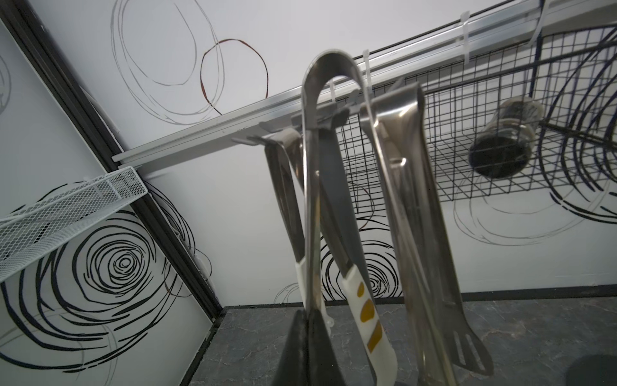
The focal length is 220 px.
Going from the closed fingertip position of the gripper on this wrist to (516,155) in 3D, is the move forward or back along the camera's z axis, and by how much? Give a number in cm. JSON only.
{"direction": "forward", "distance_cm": 7.9}

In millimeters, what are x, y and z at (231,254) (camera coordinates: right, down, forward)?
(-188, 138, 539)

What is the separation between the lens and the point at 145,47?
1.157ft

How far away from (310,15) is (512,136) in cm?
27.4

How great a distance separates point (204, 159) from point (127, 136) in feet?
0.544

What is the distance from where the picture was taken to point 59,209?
34.0 centimetres

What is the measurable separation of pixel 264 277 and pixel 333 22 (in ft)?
1.661

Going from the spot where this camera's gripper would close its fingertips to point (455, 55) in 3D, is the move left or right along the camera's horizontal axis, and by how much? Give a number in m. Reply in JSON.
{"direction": "right", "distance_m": 0.177}

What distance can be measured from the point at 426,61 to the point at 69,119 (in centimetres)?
59.5

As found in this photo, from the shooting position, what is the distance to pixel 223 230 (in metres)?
0.511

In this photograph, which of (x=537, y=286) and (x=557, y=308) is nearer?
(x=557, y=308)

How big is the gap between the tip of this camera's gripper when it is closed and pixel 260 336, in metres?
0.465

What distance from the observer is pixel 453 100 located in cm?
29.8

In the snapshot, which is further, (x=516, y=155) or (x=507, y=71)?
(x=507, y=71)

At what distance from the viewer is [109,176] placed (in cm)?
39.6

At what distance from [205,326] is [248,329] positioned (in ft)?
0.532

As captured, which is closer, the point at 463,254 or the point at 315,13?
the point at 315,13

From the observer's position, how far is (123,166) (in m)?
0.422

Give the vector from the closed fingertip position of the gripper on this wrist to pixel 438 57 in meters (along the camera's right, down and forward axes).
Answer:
(0.160, -0.207, 0.165)

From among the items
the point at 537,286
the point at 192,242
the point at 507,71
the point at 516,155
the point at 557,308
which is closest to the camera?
the point at 516,155

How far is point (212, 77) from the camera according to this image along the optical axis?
0.357 meters

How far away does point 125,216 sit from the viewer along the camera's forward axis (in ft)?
1.490

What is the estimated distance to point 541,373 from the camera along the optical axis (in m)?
0.300

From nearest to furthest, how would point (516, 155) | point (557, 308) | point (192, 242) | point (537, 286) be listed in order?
point (516, 155), point (557, 308), point (537, 286), point (192, 242)

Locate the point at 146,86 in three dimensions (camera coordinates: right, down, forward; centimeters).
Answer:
(-28.6, -18.3, 38.4)

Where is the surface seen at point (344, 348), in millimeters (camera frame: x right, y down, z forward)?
(72, 269, 404)

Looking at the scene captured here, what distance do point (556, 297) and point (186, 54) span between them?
0.737 meters
